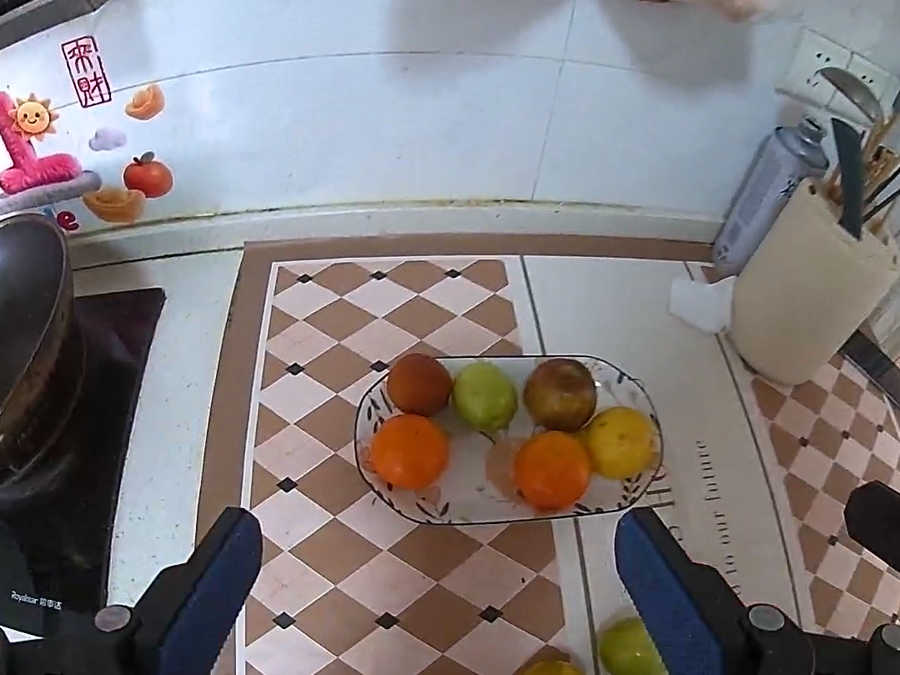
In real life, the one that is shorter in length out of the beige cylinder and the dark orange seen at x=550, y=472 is the dark orange.
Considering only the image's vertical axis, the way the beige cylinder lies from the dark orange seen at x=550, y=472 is up.
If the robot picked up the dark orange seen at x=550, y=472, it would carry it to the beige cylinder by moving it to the right in the frame.
